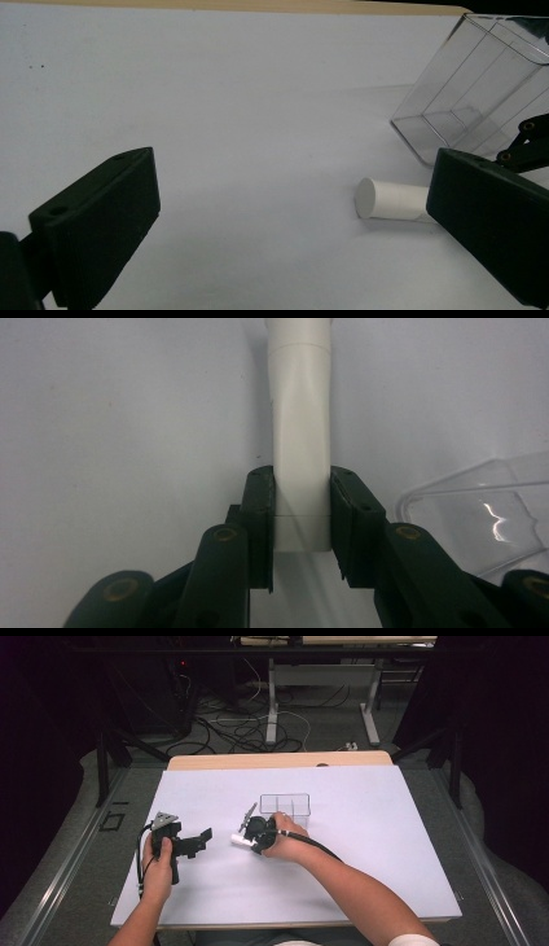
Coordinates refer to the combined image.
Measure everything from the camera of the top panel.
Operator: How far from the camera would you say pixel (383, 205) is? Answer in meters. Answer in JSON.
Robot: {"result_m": 0.176}
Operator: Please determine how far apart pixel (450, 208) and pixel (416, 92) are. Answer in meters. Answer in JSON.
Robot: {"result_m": 0.176}
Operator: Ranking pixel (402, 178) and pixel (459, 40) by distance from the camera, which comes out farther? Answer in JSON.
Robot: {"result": "pixel (402, 178)"}
